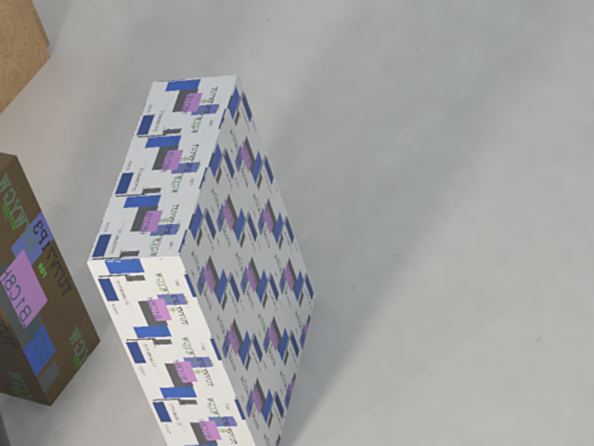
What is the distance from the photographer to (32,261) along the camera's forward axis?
142.1 cm

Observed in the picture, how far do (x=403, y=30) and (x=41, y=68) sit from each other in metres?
0.332

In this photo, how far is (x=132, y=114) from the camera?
5.600ft

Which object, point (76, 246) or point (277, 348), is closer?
point (277, 348)

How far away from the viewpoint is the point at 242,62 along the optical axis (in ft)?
5.649

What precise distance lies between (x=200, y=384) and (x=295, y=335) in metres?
0.144

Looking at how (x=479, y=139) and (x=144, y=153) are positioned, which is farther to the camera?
(x=479, y=139)

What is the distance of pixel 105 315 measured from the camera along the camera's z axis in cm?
152.7

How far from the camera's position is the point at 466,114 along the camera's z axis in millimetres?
1594

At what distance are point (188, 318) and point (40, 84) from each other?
1.864ft

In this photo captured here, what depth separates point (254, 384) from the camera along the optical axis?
1.341 metres

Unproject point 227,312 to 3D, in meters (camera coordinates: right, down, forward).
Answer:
(-0.045, 0.058, 1.299)

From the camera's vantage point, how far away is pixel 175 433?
1343 mm

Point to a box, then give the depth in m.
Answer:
(204, 268), 1.263 m

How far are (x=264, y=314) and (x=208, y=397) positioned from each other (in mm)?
86

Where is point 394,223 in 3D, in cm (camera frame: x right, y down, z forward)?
(7.4, 0.0, 152.1)

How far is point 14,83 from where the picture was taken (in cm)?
176.5

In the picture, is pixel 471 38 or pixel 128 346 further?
pixel 471 38
